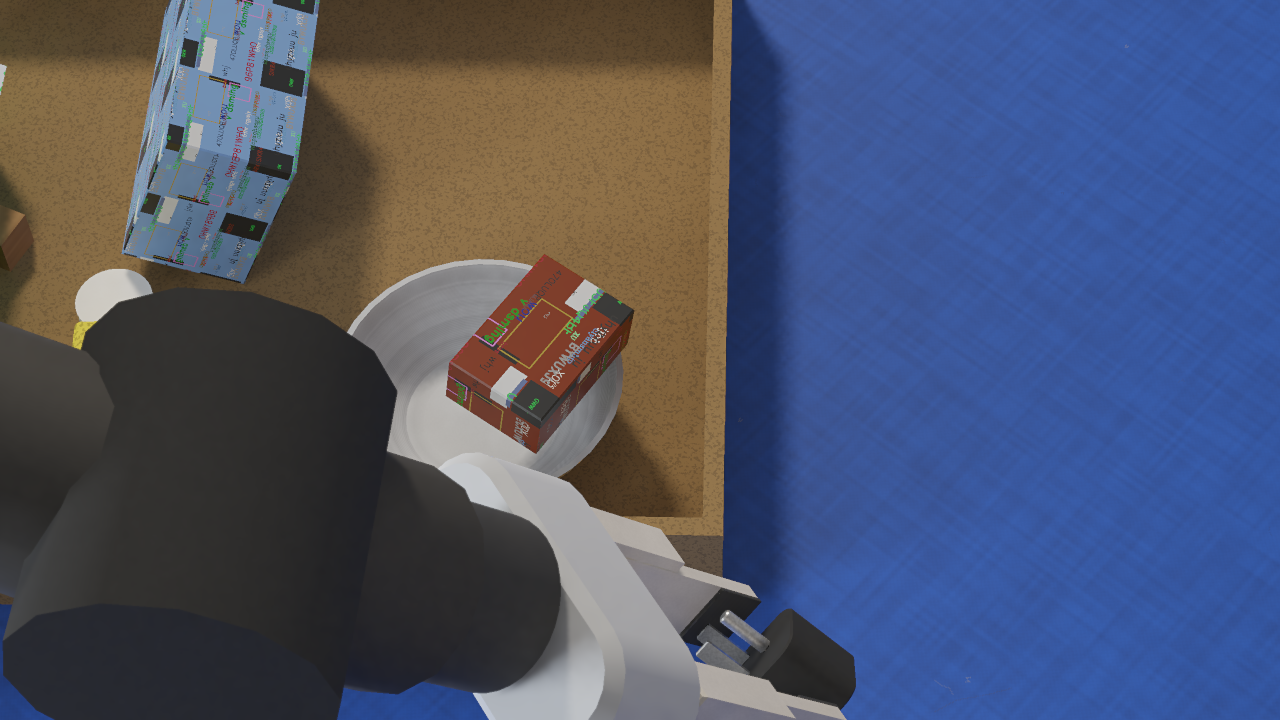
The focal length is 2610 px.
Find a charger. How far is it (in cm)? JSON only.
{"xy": [784, 657], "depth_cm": 82.5}
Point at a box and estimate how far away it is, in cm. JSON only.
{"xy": [539, 353], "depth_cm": 120.6}
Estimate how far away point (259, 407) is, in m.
0.632
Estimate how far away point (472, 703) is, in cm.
119.2
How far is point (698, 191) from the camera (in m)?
1.352
